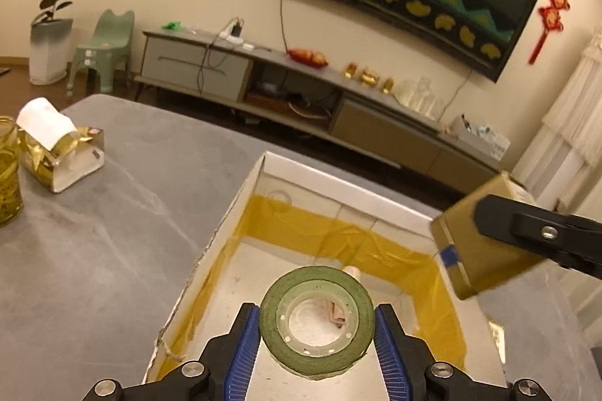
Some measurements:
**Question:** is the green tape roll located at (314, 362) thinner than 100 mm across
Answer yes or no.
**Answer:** Yes

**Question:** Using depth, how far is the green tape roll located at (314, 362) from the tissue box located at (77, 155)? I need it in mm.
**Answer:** 384

